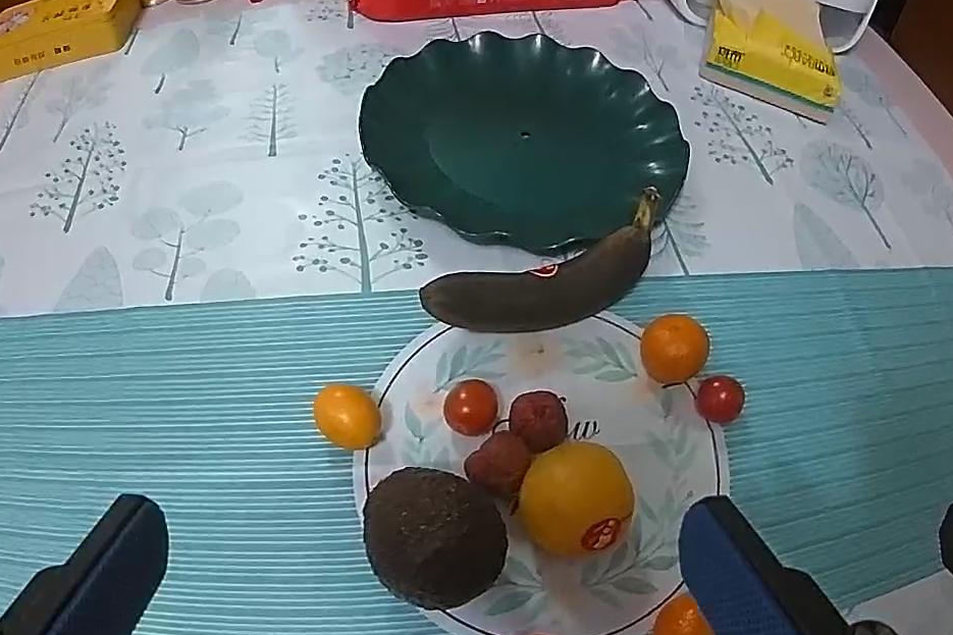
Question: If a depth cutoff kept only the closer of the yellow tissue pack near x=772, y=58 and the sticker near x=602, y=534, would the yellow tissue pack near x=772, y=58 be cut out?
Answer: yes

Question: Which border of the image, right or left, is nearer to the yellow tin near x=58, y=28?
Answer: left

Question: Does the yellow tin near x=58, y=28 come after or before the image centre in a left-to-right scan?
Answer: before

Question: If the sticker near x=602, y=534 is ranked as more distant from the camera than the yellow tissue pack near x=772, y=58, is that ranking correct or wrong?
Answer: wrong

